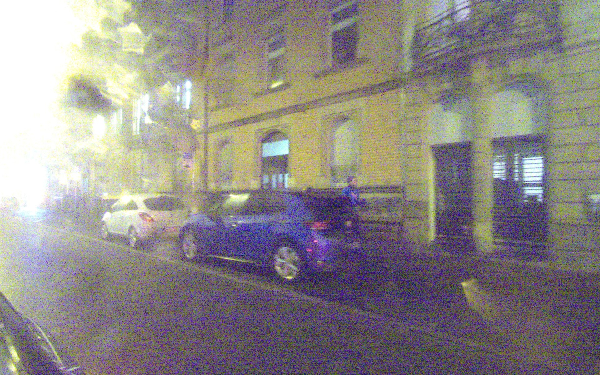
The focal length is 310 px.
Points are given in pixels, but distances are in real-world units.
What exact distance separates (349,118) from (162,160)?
10.3 metres

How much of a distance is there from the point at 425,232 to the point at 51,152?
39.2m

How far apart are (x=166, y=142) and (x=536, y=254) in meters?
14.7

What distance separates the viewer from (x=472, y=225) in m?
7.29

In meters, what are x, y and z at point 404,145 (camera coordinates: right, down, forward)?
(2.68, -0.98, 7.63)

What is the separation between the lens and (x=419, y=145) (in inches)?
292

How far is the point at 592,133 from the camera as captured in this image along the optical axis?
17.8 ft

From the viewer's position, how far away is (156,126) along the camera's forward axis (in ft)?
53.3

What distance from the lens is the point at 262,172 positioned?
11.3 meters

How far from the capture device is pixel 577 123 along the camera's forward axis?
5.56 meters

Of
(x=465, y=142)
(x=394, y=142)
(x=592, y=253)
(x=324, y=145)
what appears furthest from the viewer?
(x=324, y=145)

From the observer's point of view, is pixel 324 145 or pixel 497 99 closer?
pixel 497 99

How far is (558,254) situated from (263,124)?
8.76 metres

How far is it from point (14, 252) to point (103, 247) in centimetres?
223

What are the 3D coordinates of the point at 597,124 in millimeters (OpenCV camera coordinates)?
(5222, -1045, 5398)

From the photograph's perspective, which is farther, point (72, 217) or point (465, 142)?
point (72, 217)

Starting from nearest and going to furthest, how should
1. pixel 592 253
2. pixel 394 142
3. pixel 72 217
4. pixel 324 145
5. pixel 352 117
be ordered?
pixel 592 253
pixel 394 142
pixel 352 117
pixel 324 145
pixel 72 217

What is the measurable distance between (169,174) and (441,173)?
1245 centimetres

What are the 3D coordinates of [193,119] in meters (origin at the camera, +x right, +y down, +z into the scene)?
(-4.56, -2.91, 14.04)

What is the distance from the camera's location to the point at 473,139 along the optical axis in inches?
270

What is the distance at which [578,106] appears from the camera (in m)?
5.56

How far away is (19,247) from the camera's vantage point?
9.25m

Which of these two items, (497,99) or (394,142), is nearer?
(497,99)
